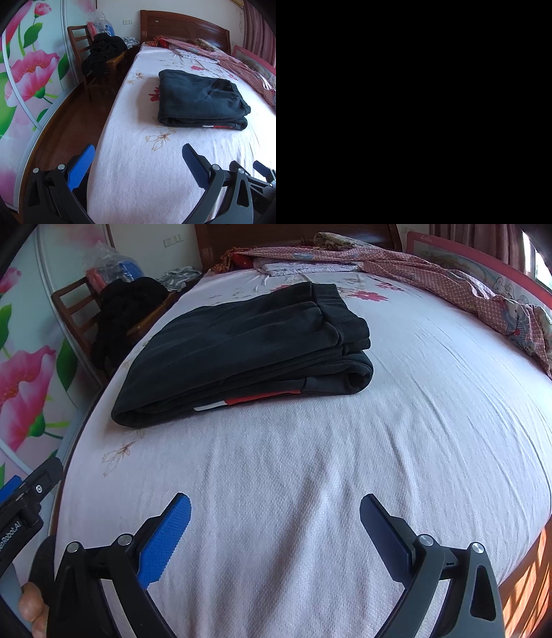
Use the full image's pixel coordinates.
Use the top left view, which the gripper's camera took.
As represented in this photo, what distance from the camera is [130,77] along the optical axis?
0.417 meters

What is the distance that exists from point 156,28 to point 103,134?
1823 mm

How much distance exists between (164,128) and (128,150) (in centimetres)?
9.0

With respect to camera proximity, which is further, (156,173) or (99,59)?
(99,59)

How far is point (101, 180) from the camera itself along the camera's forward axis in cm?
14.8

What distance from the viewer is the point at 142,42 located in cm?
142.0

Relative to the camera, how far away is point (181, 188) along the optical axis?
0.134 m

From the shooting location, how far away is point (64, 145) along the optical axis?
76.1cm

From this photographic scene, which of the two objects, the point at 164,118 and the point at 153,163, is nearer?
the point at 153,163

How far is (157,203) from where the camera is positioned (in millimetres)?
120

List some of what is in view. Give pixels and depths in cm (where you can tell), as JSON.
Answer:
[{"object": "flowered wardrobe door", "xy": [31, 68]}, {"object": "wooden chair", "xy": [82, 46], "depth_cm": 87.2}, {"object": "wooden headboard", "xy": [180, 26]}]

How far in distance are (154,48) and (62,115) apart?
4.116 feet

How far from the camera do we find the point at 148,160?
0.574ft

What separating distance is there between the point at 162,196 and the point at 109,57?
93.6 cm

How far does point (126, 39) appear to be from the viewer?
1367 mm

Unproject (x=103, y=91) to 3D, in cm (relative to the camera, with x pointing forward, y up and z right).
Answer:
(131.2, 32.5, -44.5)

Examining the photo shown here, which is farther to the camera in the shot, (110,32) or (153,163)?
(110,32)

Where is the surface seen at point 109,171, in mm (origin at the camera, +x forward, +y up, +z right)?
(160, -96, -50)
